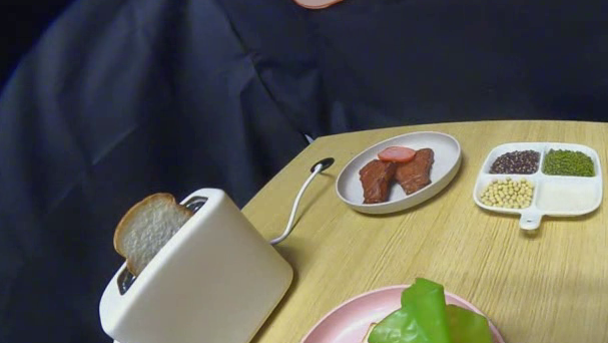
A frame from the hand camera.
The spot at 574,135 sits 389 mm from the camera.
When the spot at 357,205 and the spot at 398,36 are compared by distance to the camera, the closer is the spot at 357,205.
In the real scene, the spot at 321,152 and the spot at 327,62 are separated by 366 mm, point to point.
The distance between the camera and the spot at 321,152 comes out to 815 mm.
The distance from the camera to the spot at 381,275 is 342 mm.
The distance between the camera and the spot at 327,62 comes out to 973 mm.
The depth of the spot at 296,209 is 553 mm.
